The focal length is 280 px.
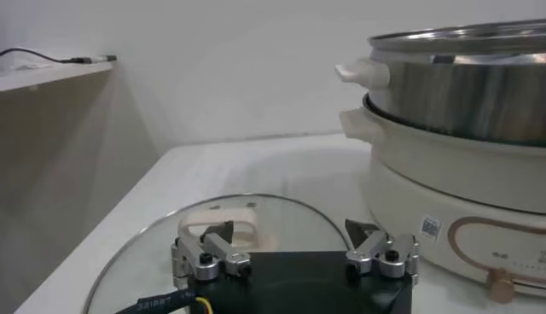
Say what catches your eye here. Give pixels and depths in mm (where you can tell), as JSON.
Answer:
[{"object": "steamer", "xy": [461, 94], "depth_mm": 210}, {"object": "glass lid", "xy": [257, 213]}]

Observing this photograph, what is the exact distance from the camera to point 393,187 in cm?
30.4

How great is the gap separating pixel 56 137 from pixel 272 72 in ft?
1.853

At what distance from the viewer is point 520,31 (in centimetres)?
35.5

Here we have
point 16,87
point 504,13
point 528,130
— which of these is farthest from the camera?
point 504,13

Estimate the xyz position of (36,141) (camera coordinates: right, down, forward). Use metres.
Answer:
(-0.605, -0.047, 0.700)

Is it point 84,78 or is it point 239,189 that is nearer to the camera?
point 239,189

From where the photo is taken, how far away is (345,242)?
1.084 feet

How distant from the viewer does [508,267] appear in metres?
0.235

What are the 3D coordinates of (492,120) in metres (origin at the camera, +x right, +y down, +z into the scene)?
(0.157, -0.028, 0.201)

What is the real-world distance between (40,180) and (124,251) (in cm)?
58.8

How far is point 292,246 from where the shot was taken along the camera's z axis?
0.337 meters

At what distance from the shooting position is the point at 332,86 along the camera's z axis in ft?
2.088

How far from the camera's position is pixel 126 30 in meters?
0.598

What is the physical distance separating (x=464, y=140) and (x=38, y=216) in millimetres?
1021

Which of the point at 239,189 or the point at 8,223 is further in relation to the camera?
the point at 8,223

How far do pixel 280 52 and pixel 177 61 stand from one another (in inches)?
9.08

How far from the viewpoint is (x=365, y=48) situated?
1.972ft
